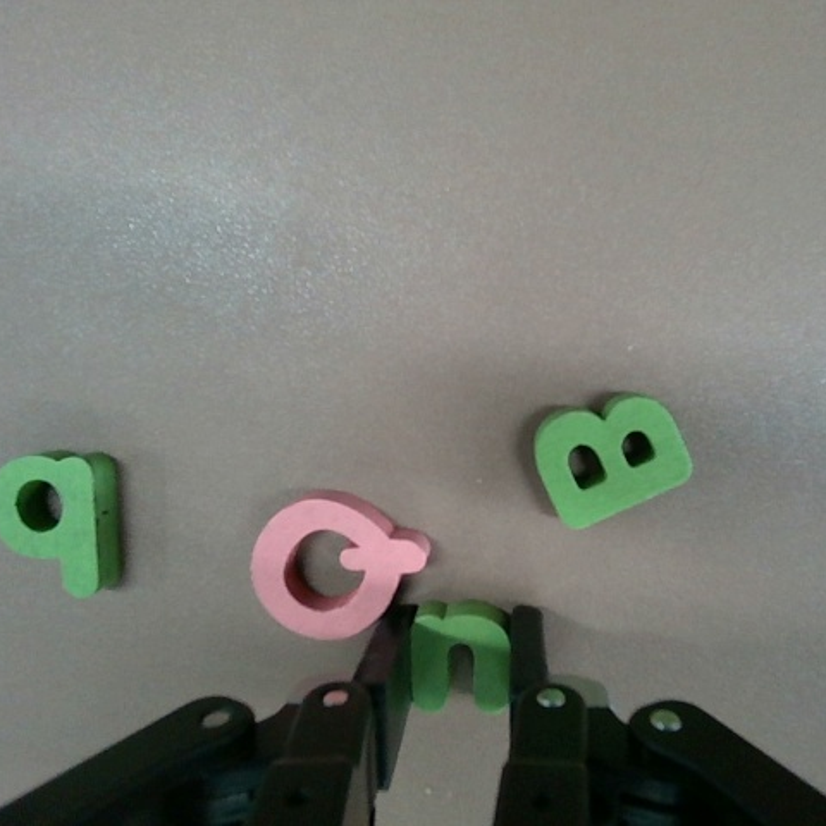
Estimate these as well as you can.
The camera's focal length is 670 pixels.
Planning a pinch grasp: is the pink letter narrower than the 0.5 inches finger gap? No.
